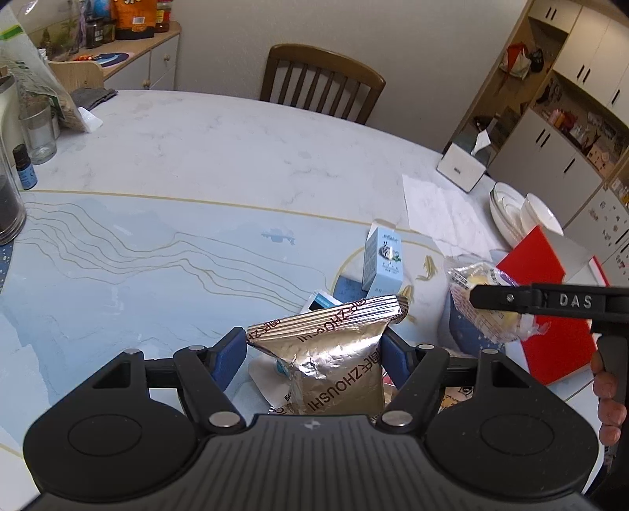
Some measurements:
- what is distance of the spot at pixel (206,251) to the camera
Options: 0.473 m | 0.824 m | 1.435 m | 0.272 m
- 0.272 m
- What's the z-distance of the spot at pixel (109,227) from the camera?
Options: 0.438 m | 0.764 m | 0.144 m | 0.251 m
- 0.251 m
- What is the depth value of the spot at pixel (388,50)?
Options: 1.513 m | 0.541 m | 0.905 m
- 0.905 m
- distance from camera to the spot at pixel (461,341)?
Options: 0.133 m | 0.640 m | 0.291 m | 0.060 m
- 0.291 m
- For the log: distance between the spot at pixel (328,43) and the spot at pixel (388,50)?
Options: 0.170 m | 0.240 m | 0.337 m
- 0.240 m
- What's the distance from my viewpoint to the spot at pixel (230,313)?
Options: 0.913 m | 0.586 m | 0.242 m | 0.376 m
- 0.242 m
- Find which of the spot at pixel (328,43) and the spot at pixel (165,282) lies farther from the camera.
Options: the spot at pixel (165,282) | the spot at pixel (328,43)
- the spot at pixel (328,43)
